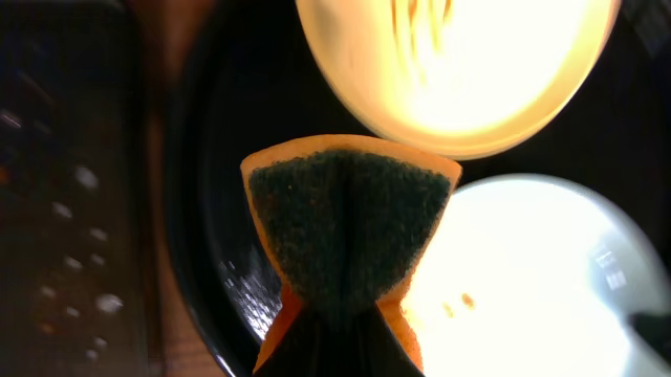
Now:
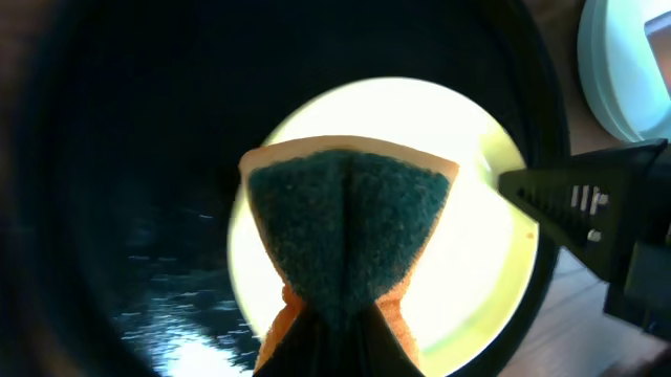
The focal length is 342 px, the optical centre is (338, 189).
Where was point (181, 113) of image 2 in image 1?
[311, 91]
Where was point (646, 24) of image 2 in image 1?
out of view
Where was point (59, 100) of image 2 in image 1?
[217, 66]
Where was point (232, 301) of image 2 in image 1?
hidden
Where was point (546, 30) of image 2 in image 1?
out of view
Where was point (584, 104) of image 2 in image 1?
out of view
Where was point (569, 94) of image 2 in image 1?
out of view
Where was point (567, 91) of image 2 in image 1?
out of view
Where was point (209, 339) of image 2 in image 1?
hidden
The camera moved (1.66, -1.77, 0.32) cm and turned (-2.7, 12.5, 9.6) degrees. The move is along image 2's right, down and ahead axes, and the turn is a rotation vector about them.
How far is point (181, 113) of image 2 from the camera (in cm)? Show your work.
Match in image 1: (311, 91)
Lens distortion: small
Without the rotation = (311, 91) rotated by (2.7, -12.5, -9.6) degrees = (214, 81)
Shift in x = 214 - 181 = 33 px
Pixels from centre = 214 - 338 = -124 px
Depth = (focal length * move right - pixels from centre * move ahead) / shift = (342 * 1.66 - (-124) * 0.32) / 33 = (567.72 - (-39.68)) / 33 = 607.4 / 33 = 18.4 cm
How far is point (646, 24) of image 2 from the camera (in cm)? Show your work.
Match in image 1: out of view, so can't triangulate
Estimated depth ≈ 34.0 cm
